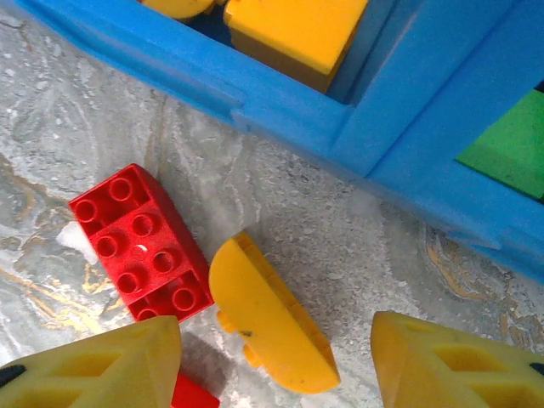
I'm trying to tell which is farther from the camera, pixel (415, 341) or pixel (210, 328).
[A] pixel (415, 341)
[B] pixel (210, 328)
B
Need depth of pixel (109, 272) from the camera.
[A] 24.3 cm
[B] 12.9 cm
B
What's the camera depth reading for pixel (405, 158)?
[A] 7.9 cm
[B] 15.1 cm
[C] 4.2 cm
[D] 2.2 cm
A
What's the z-distance of pixel (348, 314) from the camera?
[A] 63.0 cm
[B] 14.5 cm
[C] 7.0 cm
[D] 30.3 cm
B
i need the depth for pixel (444, 270)
[A] 9.7 cm
[B] 14.3 cm
B
Now find how far pixel (348, 314) is from pixel (109, 272).
[A] 17.4 cm
[B] 10.1 cm
B
Estimate the camera's range to pixel (97, 217).
[A] 6.5 cm
[B] 25.6 cm
[C] 3.2 cm
[D] 12.9 cm
D
